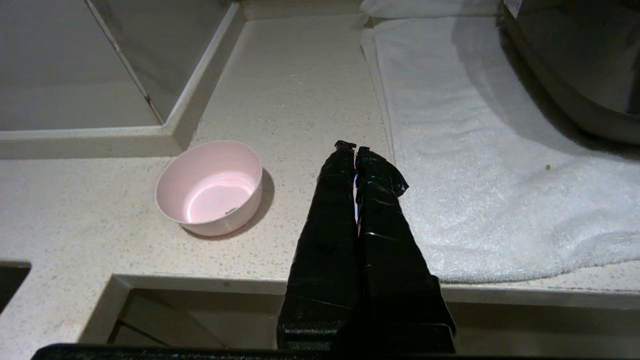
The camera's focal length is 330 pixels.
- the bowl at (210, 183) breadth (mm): 122
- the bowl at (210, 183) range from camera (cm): 41
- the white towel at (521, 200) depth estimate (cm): 34
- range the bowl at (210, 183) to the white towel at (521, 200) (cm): 36
